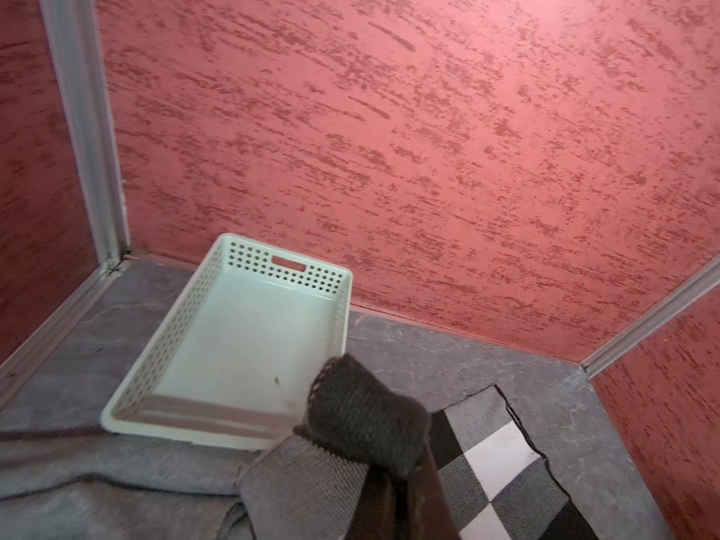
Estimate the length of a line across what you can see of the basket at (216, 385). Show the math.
True size ≈ 34.1 cm
Edges: (184, 440), (308, 257)
Size in the image = √((308 − 184)² + (440 − 257)²) = 221 px
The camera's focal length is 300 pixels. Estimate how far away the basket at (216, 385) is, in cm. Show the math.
Distance from the camera = focal length × true size ÷ size in the image = 300 × 34.1 ÷ 221 = 46.3 cm
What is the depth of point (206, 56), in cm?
40.1
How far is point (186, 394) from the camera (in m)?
0.436
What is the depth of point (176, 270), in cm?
56.5
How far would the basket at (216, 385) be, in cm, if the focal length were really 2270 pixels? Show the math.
Distance from the camera = focal length × true size ÷ size in the image = 2270 × 34.1 ÷ 221 = 350.3 cm
